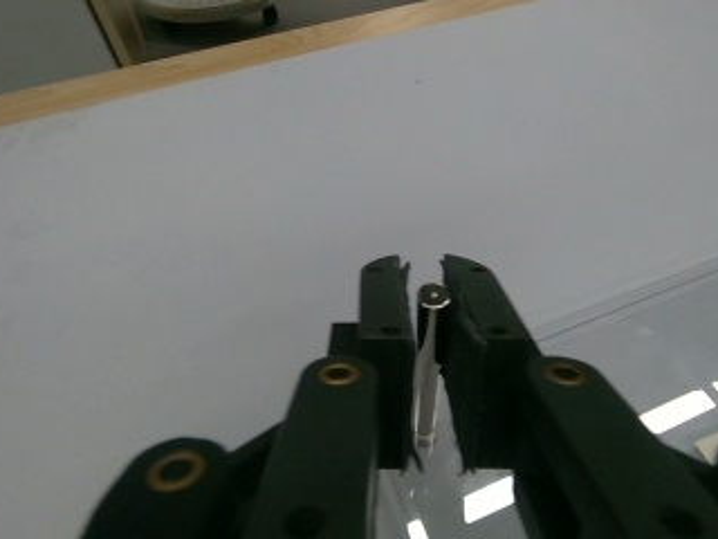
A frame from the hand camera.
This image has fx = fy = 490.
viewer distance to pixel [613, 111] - 0.234 m
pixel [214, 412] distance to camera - 0.151 m
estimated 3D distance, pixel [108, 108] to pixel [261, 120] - 0.087 m
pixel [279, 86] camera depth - 0.267 m
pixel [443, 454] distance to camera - 0.131 m
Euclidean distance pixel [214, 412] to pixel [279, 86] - 0.184 m
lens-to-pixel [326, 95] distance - 0.258 m
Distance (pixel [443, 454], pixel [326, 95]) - 0.195 m
